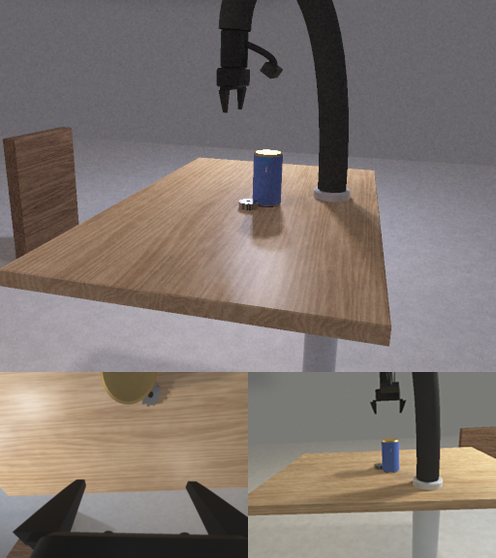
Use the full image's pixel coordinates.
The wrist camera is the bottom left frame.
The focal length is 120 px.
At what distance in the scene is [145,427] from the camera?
0.952ft

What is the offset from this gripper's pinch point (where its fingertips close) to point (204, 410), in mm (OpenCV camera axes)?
(169, -139, 158)

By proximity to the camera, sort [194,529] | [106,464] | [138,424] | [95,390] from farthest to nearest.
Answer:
[194,529], [106,464], [138,424], [95,390]

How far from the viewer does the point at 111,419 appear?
280mm

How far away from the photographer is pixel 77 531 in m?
2.02

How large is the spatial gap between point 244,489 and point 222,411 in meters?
1.71

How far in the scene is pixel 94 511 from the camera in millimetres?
1691

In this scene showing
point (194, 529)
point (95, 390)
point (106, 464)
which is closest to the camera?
point (95, 390)

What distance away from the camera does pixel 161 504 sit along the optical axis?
1.59m

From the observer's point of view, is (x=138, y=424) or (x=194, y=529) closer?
(x=138, y=424)

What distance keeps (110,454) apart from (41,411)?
7.35 inches

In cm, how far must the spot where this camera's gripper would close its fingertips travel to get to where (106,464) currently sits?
25.3

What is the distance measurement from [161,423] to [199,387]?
0.10 metres

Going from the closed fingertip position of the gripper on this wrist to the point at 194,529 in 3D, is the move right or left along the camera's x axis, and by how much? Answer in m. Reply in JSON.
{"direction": "right", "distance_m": 1.141}

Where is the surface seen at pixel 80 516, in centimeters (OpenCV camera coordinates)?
(-65.4, 77.5, 177.9)

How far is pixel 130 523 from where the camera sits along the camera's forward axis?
1865 millimetres

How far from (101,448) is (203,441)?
0.27 m

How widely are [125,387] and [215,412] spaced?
9.51 inches

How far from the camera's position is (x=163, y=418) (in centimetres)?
27.8

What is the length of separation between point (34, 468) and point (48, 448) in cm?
10.0

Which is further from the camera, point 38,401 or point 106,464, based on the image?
point 106,464

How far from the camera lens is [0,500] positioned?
1584mm

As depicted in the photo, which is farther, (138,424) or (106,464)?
(106,464)

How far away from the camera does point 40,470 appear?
1.215 ft

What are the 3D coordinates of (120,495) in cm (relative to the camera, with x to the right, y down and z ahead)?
(-3.6, 38.0, 149.3)

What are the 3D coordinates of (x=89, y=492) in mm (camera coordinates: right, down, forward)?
(-122, 98, 425)
